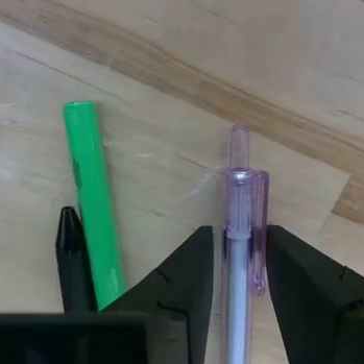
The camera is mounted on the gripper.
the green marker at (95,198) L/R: left
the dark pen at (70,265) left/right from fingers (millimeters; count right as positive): -54
